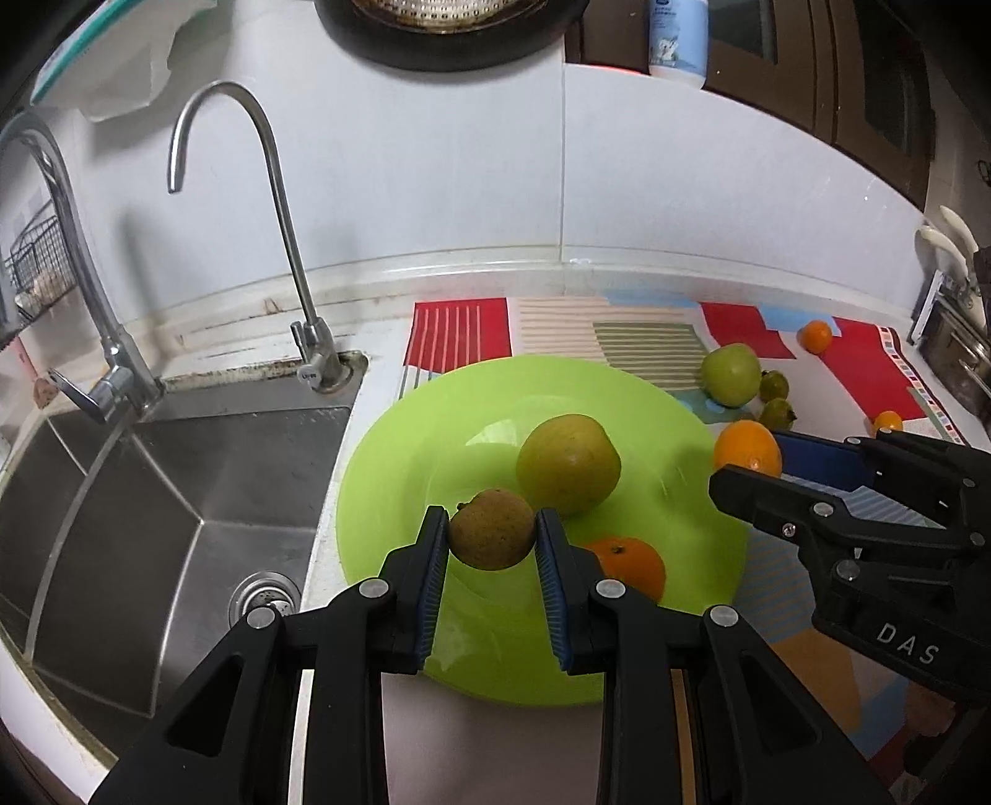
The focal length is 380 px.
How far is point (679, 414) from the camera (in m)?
0.227
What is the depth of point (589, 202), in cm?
31.0
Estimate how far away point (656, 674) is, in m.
0.052
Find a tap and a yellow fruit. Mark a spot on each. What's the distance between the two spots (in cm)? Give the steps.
Tap: at (321, 370), depth ≈ 28.6 cm
Yellow fruit: at (569, 465), depth ≈ 17.0 cm
Difference in the image plane ≈ 18.4 cm
Depth difference = 28.6 - 17.0 = 11.6 cm
Straight-line distance = √(difference in the image plane² + depth difference²) = √(18.4² + 11.6²) = 21.8 cm
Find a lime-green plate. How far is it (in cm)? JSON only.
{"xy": [449, 443], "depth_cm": 23.3}
